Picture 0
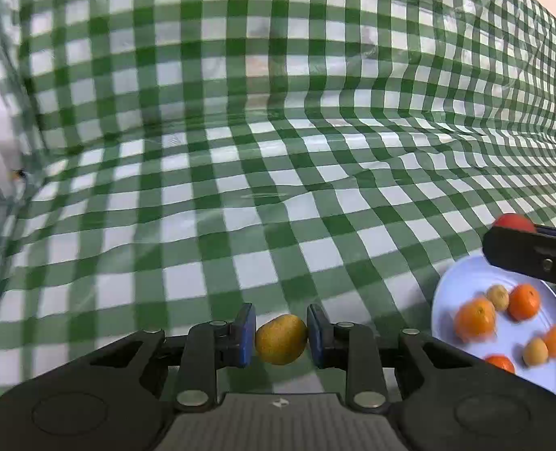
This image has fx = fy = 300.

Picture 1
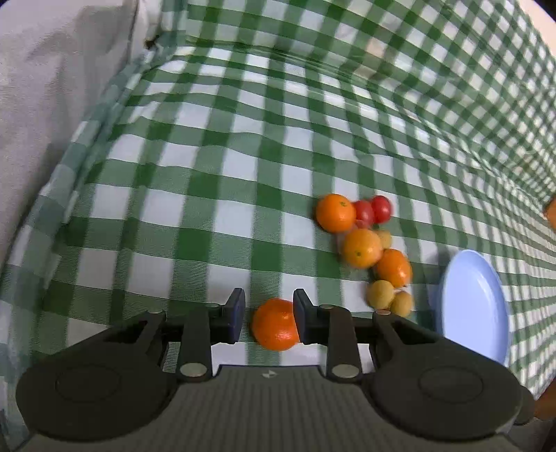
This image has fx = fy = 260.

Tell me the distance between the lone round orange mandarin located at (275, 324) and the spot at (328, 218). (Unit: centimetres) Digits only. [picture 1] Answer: 11.4
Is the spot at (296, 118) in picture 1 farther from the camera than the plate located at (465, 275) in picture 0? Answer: yes
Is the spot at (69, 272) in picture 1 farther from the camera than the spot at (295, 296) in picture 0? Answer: no
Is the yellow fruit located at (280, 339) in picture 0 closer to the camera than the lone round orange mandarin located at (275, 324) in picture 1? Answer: yes
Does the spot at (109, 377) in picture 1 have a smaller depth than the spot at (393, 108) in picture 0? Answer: yes
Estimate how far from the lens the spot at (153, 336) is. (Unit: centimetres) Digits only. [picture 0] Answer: 8.7
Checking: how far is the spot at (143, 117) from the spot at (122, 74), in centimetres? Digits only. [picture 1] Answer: 7.6
